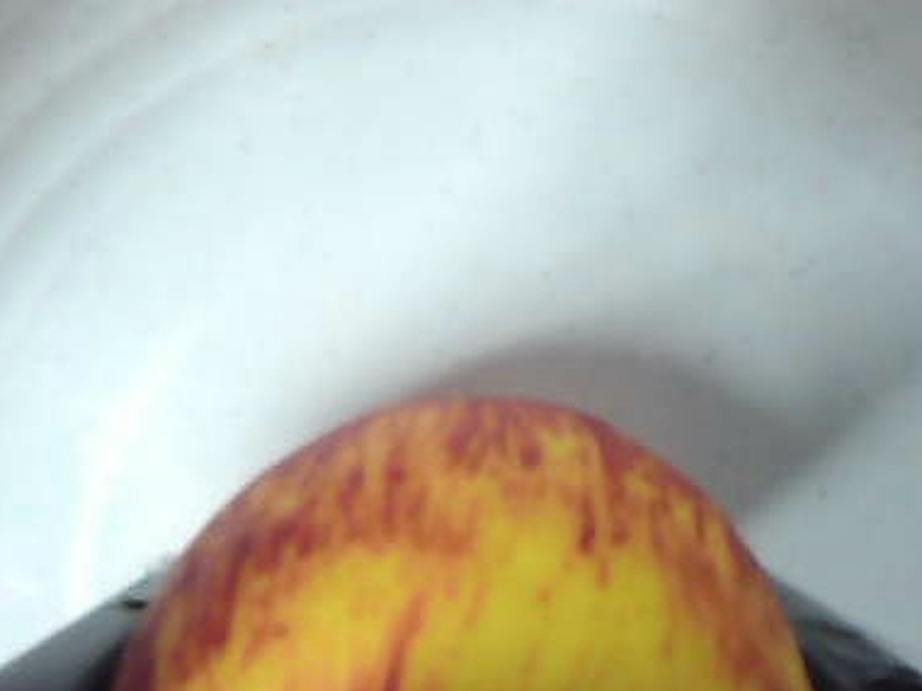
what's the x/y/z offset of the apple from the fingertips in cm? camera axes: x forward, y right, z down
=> (-5.6, 0.1, -0.7)
